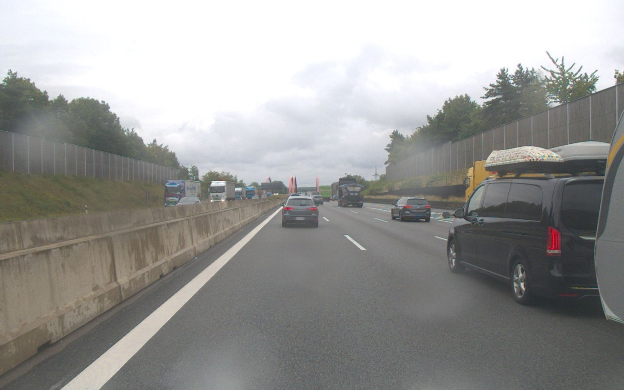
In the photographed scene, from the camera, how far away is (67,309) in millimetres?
6245

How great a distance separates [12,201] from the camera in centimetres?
5767

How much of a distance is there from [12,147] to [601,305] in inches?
2935

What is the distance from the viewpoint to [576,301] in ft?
22.6

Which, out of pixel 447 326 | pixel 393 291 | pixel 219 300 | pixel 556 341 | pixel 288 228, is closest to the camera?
pixel 556 341

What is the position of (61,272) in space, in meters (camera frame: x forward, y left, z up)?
(6.22, 2.68, -0.79)

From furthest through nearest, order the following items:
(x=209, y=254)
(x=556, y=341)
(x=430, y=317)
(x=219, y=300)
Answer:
(x=209, y=254) → (x=219, y=300) → (x=430, y=317) → (x=556, y=341)

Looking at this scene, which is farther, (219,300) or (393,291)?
(393,291)

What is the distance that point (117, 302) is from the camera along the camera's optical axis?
305 inches

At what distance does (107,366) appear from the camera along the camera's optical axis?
5.14 metres

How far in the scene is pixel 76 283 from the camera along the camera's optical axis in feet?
21.4

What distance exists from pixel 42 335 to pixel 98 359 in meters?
0.63

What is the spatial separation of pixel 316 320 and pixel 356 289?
2.52m

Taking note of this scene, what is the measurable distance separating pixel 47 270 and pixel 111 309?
177 centimetres

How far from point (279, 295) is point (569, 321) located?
402 cm

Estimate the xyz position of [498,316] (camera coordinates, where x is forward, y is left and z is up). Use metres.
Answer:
(7.48, -2.39, -1.48)

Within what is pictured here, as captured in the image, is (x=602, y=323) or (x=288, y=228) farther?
(x=288, y=228)

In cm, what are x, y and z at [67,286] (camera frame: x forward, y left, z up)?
(628, 264, -94)

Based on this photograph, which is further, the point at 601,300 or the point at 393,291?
the point at 393,291

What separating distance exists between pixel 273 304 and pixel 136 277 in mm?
2212

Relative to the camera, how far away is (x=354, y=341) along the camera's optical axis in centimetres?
614

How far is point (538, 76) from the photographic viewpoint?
67.4m

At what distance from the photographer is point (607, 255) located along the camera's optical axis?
6.33m
